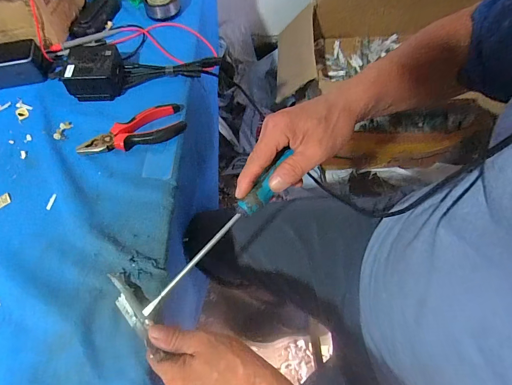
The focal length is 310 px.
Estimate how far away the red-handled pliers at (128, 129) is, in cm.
45.2
